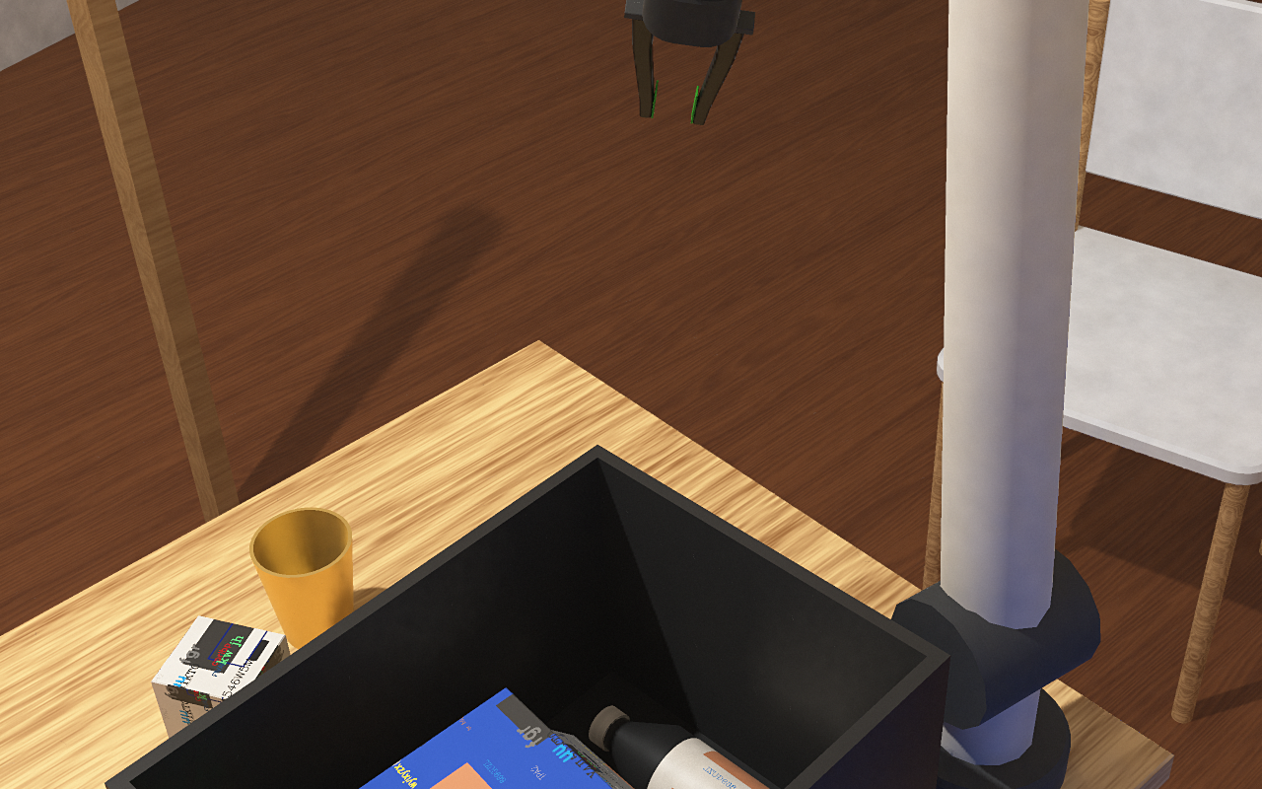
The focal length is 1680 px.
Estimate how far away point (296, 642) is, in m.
1.330
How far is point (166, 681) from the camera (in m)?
1.133
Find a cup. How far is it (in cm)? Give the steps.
Pixel: (303, 553)
Edges: (265, 591), (352, 553)
Size in pixels = sqrt((352 - 265)^2 + (591 - 553)^2) = 95 px
Physical size ≈ 7.2 cm
Depth = focal length * physical size / size in pixels = 1680 * 7.2 / 95 = 127.3 cm
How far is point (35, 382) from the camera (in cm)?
301.8
